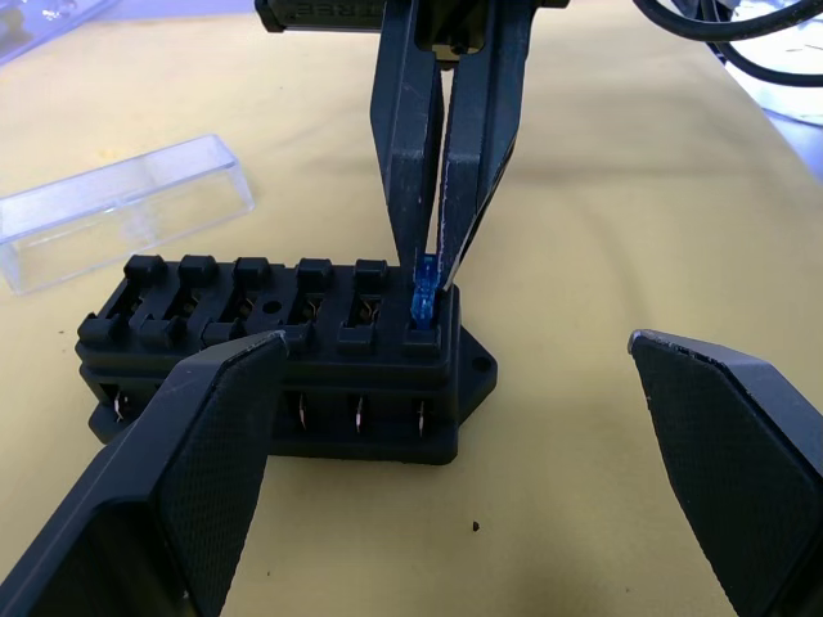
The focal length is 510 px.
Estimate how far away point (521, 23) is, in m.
0.116
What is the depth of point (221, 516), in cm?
7.0
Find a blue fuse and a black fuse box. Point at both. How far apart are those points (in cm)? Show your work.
Blue fuse: pixel (427, 277), depth ≈ 11.9 cm
Black fuse box: pixel (378, 388), depth ≈ 11.6 cm
Offset across the image ≈ 2.8 cm
Depth offset = 11.9 - 11.6 = 0.3 cm
Total distance = √(offset across the image² + depth offset²) = √(2.8² + 0.3²) = 2.8 cm
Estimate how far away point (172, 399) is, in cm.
6.8
